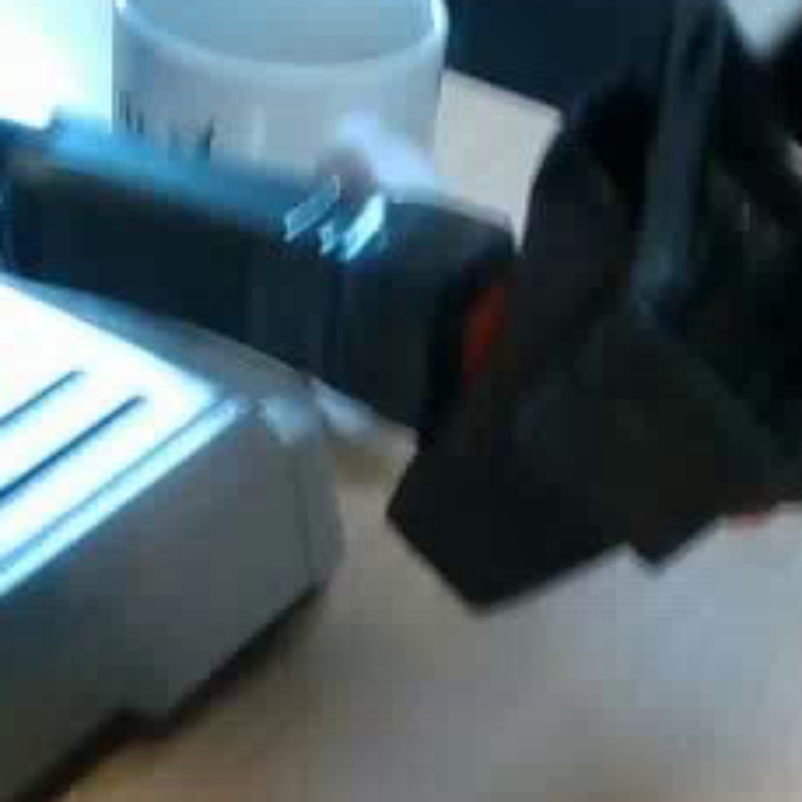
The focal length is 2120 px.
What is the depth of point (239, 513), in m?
0.436
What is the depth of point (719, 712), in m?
0.472
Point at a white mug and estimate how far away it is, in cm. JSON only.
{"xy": [257, 33], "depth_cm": 55.1}
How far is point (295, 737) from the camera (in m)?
0.451
